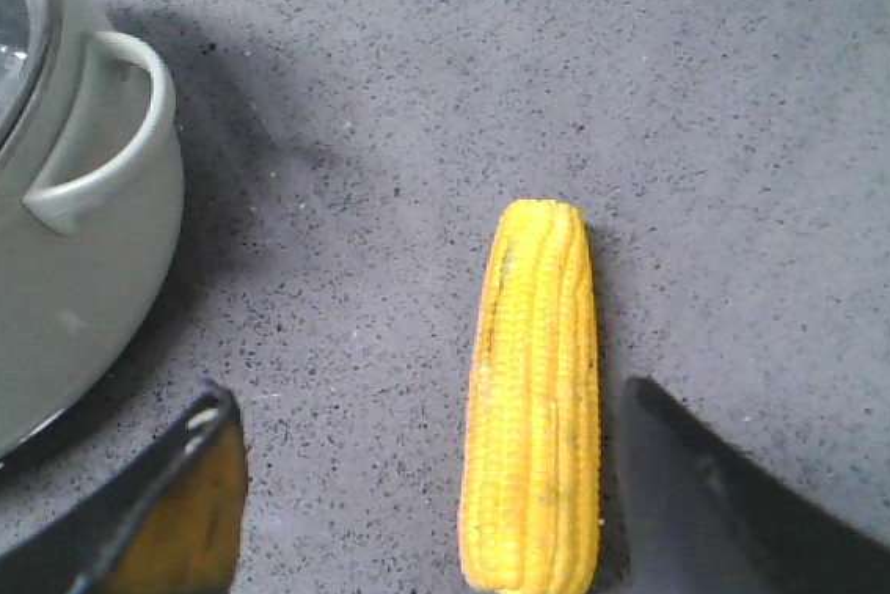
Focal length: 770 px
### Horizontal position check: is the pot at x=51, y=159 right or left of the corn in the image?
left

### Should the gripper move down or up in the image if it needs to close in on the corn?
down

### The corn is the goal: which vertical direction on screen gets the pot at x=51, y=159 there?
down

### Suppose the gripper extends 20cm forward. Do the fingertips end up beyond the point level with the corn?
yes

